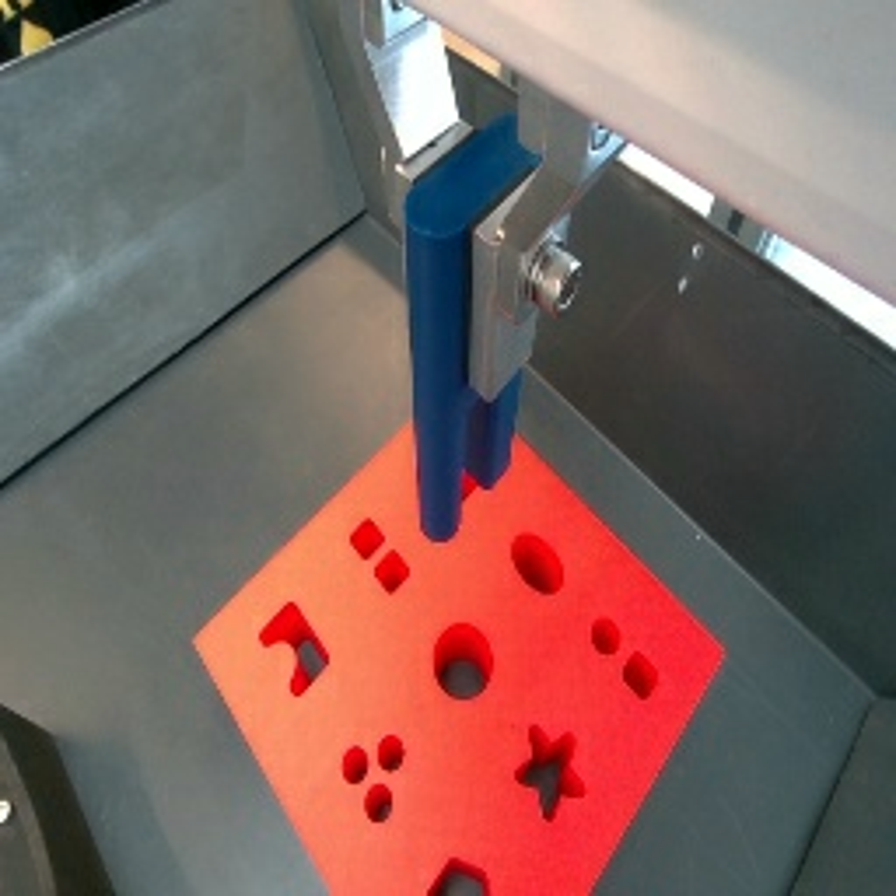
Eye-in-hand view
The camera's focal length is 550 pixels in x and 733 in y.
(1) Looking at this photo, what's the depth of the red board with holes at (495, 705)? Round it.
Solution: 31 centimeters
